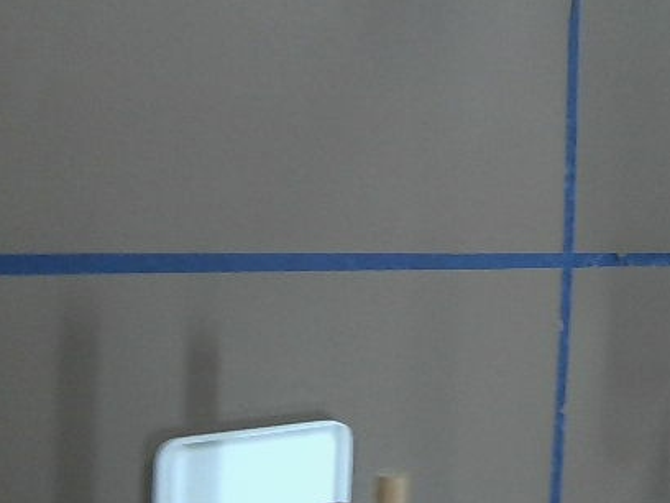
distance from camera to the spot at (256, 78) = 405 millimeters
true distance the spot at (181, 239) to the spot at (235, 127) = 64 millimeters
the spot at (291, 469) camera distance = 415 millimeters
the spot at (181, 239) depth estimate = 387 millimeters
